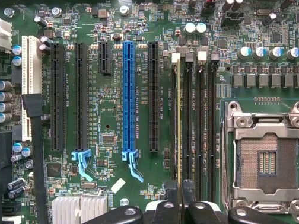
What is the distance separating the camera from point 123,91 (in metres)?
0.196

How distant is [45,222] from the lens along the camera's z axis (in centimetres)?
20.5

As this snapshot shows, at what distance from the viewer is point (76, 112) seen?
202 mm

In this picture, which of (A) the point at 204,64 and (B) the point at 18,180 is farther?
(B) the point at 18,180

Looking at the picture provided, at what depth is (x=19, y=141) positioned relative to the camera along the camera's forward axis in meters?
0.208

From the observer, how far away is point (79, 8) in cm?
20.4

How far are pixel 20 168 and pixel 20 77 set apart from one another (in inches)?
3.12

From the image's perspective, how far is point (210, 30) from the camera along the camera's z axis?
0.640ft

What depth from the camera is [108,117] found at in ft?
0.668

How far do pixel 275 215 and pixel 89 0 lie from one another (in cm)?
24.5

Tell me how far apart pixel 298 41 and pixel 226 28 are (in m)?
0.062

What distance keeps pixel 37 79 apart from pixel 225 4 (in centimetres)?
16.9

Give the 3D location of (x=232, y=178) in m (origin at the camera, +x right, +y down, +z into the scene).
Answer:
(0.070, 0.056, 0.194)

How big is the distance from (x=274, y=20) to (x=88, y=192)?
0.218 meters

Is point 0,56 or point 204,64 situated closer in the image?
point 204,64

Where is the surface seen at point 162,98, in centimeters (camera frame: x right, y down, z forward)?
(1.2, -1.1, 19.9)

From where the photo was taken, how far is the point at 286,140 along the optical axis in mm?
189

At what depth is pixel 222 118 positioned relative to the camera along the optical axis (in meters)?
0.195

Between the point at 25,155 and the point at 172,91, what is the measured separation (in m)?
0.135

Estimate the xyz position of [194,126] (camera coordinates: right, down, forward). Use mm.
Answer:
(38, 13, 196)
